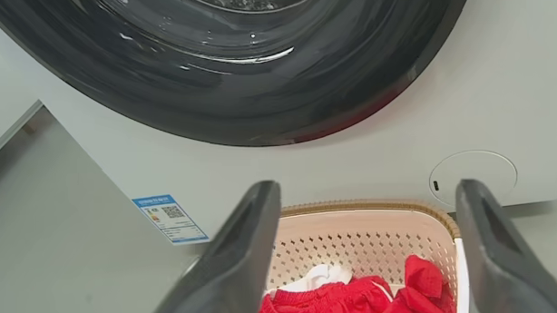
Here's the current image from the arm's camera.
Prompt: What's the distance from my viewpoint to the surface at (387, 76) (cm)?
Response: 42.9cm

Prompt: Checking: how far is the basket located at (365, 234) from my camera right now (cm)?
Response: 51.5cm

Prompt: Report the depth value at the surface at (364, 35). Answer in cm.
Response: 42.2cm

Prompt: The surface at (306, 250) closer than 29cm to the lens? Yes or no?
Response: no

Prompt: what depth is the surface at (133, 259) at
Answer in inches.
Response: 32.1in

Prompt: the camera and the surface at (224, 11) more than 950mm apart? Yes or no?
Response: no

